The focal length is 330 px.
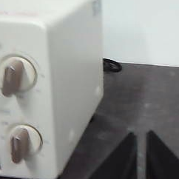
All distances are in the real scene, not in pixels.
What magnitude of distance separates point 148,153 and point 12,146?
26.5 cm

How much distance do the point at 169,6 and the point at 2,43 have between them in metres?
0.459

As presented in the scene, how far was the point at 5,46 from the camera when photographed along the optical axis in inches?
12.72

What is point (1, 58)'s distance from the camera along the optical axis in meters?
0.330

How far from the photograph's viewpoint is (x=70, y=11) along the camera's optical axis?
363 millimetres

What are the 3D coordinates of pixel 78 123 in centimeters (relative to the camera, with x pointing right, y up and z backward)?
(-1.4, -4.3, -43.2)

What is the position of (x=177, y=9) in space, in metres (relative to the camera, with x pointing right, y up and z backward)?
(0.187, 0.171, -0.682)

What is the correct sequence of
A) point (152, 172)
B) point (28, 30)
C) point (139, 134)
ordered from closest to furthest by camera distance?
point (152, 172) → point (28, 30) → point (139, 134)

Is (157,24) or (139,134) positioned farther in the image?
(157,24)

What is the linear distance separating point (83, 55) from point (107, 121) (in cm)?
15.7

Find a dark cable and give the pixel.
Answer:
(112,66)

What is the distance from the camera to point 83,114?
450mm

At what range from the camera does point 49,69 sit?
0.326 m

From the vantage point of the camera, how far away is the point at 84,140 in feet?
1.631

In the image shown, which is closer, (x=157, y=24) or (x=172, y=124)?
(x=172, y=124)

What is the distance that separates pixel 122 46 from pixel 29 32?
46.2 cm

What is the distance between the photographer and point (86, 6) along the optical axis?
0.415 meters

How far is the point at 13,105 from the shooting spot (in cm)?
35.0
